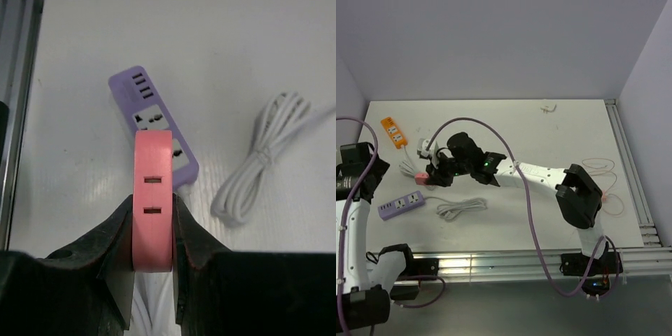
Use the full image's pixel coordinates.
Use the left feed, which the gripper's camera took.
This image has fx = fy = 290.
Find the distance between the lilac power strip seen at 144,114 and the camera.
[1] 13 inches
[2] 4 inches
[3] 6 inches
[4] 9 inches
Answer: 1
How much distance lies between the point at 112,71 and the plug seen at 153,161, point to point?
[1] 12 inches
[2] 19 inches
[3] 7 inches
[4] 32 inches
Answer: 1
In this picture, how far from the camera is the plug seen at 153,161?
[1] 2 inches
[2] 5 inches
Answer: 2
